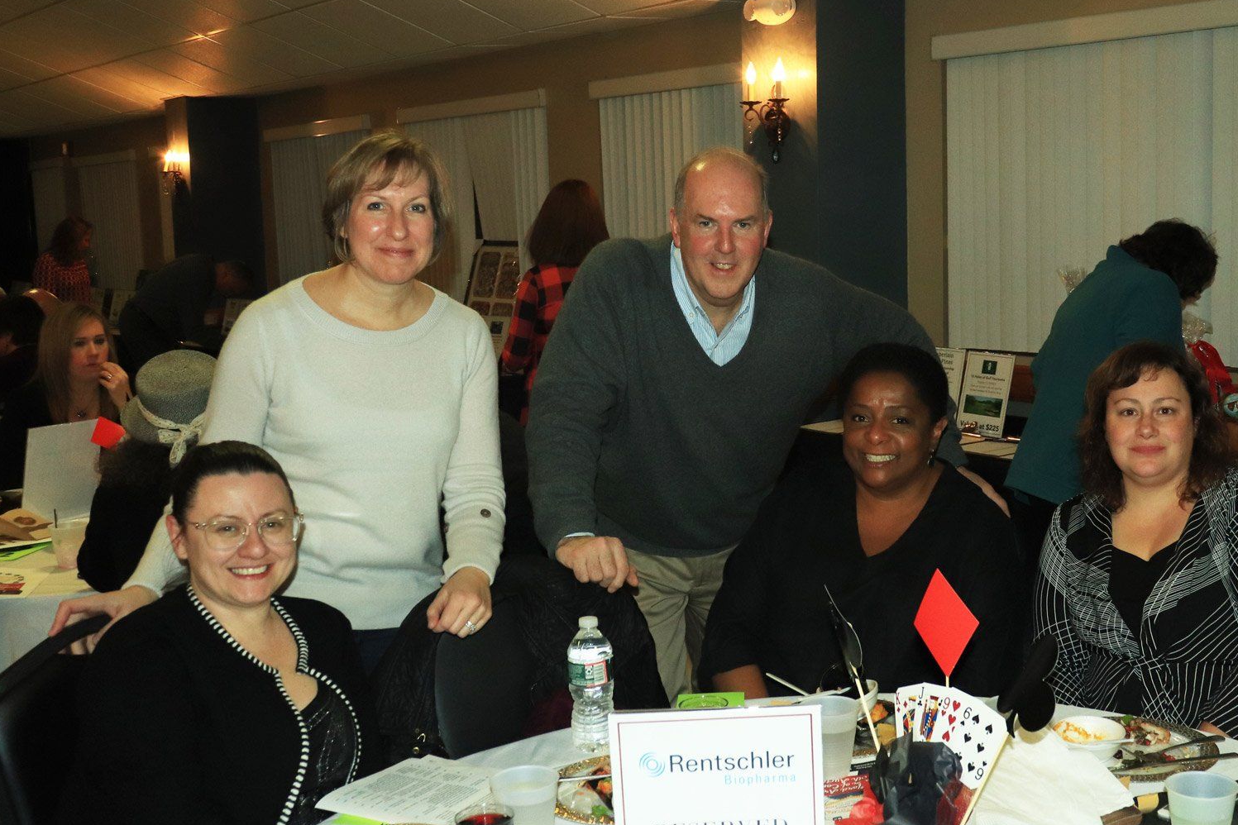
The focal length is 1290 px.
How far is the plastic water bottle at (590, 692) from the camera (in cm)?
203.7
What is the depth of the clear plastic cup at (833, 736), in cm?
177.3
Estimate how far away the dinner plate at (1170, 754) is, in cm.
184.0
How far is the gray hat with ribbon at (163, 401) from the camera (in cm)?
302.5
